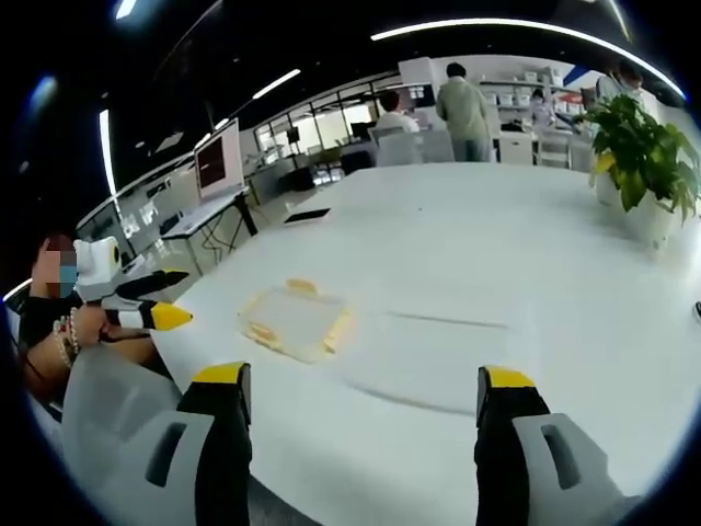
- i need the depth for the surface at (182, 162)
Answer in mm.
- About 3986mm.
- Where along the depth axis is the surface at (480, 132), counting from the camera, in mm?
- It's 1921mm away.
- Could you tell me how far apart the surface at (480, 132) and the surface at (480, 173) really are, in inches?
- 70.9in
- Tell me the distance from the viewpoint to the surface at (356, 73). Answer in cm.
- Close to 416.3cm.
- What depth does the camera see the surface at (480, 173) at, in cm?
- 74.6cm from the camera.
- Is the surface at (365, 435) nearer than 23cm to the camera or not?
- yep
